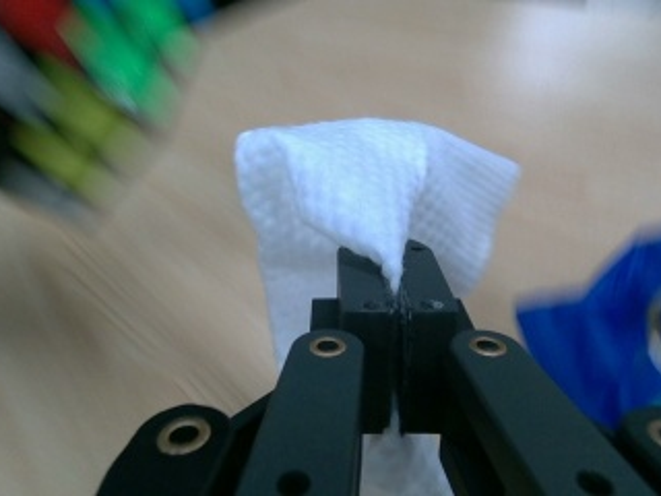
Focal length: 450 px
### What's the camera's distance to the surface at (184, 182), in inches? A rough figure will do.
About 12 in from the camera.

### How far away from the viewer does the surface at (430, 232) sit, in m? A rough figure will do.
The depth is 0.12 m.

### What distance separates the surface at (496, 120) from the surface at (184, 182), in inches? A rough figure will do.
8 in

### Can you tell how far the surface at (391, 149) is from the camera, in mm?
Roughly 113 mm.

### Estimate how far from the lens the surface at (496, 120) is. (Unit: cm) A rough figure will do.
It's roughly 30 cm from the lens.

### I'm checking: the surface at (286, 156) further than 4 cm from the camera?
yes

